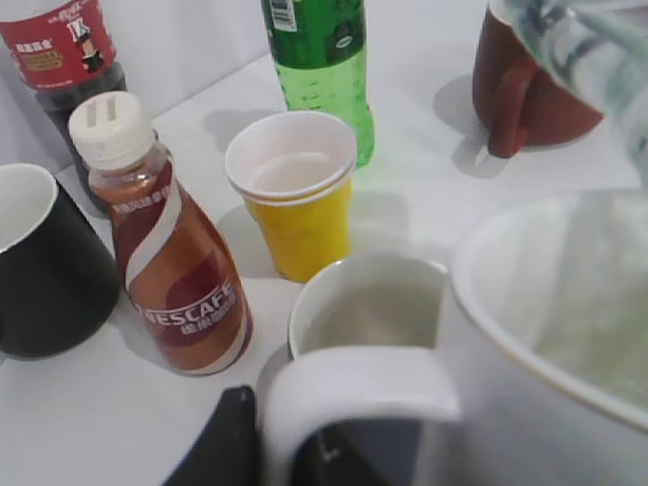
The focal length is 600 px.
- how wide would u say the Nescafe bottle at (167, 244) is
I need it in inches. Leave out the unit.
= 1.8
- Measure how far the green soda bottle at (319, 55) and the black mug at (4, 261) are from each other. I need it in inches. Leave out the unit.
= 8.3
